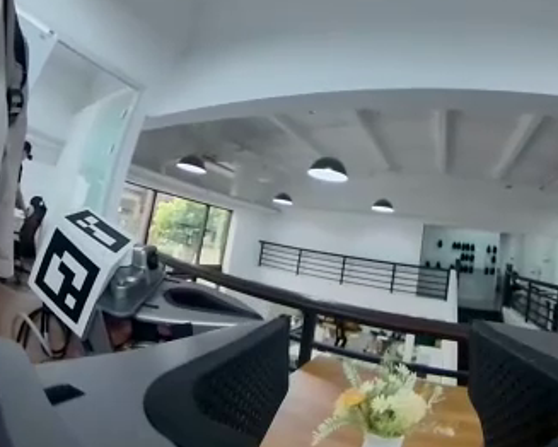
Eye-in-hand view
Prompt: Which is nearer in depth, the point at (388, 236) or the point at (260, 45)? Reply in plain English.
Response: The point at (260, 45) is closest.

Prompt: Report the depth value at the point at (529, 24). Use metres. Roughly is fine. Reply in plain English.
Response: It's 0.7 m away.

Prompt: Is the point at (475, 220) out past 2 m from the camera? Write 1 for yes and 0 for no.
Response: 1

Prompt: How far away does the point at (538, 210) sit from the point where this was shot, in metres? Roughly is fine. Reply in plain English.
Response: It's roughly 4.2 m from the lens.

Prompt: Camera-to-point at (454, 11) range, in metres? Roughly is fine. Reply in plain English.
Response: Somewhere near 1.0 m.

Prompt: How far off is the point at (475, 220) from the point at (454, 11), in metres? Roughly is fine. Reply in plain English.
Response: Estimated: 5.9 m.

